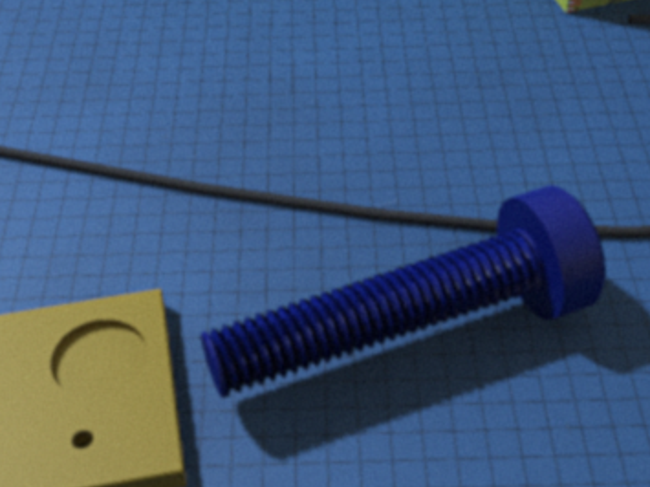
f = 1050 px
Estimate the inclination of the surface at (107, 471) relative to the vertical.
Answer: 90 degrees.
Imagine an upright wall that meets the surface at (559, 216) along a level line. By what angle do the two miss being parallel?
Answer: 81 degrees.
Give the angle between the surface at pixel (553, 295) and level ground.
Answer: 90 degrees.
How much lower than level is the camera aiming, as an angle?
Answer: 47 degrees.
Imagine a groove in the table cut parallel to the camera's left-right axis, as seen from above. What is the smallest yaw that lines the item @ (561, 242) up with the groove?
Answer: 22 degrees.
